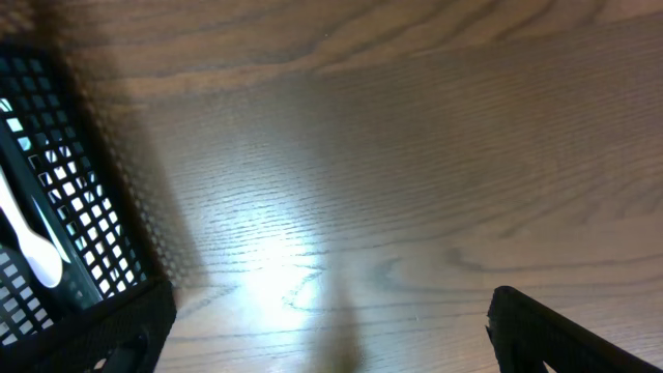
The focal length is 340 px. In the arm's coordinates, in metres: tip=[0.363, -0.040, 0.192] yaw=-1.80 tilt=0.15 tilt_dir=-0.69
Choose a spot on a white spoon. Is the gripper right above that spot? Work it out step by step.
White spoon: pixel (37, 249)
Going straight down, the gripper lands at: (314, 157)
Error right in the image ≈ -0.245 m
Error up in the image ≈ -0.079 m
Image right, in the arm's axes = (cos(yaw), sin(yaw)) = (cos(-1.80), sin(-1.80)) = (-0.227, -0.974)
Image up, in the arm's axes = (-sin(yaw), cos(yaw)) = (0.974, -0.227)
Move = error right × image right + error up × image up = -0.245 × (-0.227, -0.974) + (-0.079) × (0.974, -0.227) = (-0.021, 0.257) m
New position = tip + move = (0.363, -0.040) + (-0.021, 0.257) = (0.342, 0.217) m
Distance to move = √((-0.021)² + 0.257²) = 0.258 m
Lined up (within 0.02 m)? 0.258 ≥ 0.02, so no
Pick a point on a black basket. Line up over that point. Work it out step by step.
Black basket: pixel (63, 179)
Going straight down, the gripper lands at: (314, 157)
Error right in the image ≈ -0.175 m
Error up in the image ≈ -0.003 m
Image right, in the arm's axes = (cos(yaw), sin(yaw)) = (cos(-1.80), sin(-1.80)) = (-0.227, -0.974)
Image up, in the arm's axes = (-sin(yaw), cos(yaw)) = (0.974, -0.227)
Move = error right × image right + error up × image up = -0.175 × (-0.227, -0.974) + (-0.003) × (0.974, -0.227) = (0.037, 0.171) m
New position = tip + move = (0.363, -0.040) + (0.037, 0.171) = (0.400, 0.131) m
Distance to move = √(0.037² + 0.171²) = 0.175 m
Lined up before the move (within 0.02 m)? 0.175 ≥ 0.02, so no
